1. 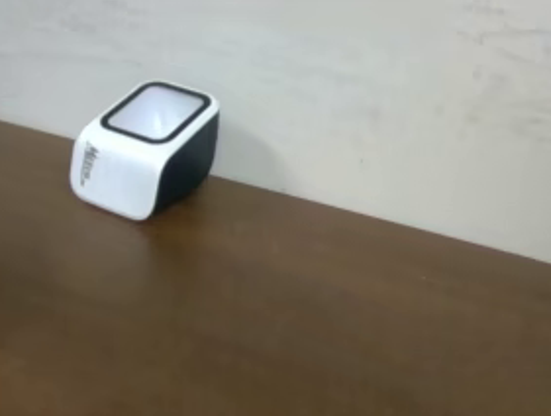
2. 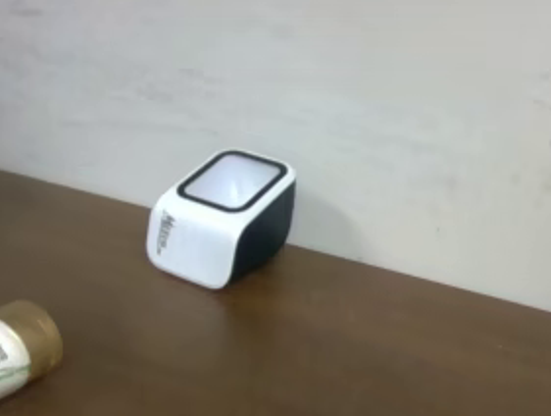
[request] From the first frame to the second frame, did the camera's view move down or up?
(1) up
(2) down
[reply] (1)
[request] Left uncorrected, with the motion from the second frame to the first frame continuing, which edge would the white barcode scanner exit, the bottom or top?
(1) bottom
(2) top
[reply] (2)
